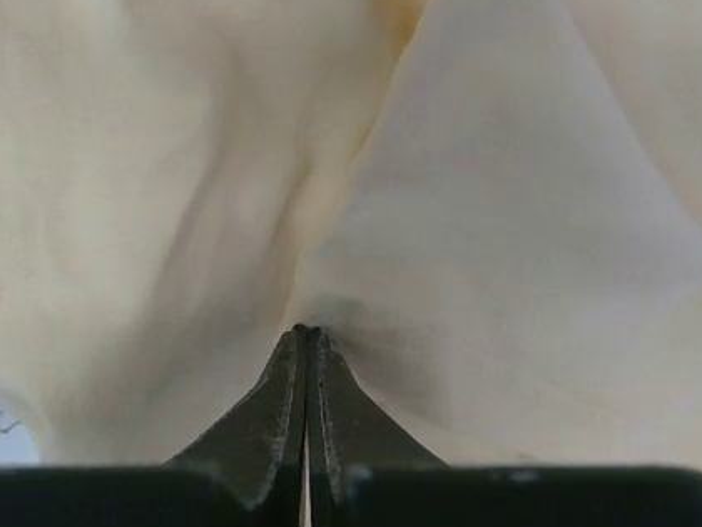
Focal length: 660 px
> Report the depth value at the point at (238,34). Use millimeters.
116 millimeters
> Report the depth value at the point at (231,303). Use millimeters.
138 millimeters
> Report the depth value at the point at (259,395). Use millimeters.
105 millimeters
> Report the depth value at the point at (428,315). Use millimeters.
158 millimeters
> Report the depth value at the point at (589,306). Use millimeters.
170 millimeters
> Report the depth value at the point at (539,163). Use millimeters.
143 millimeters
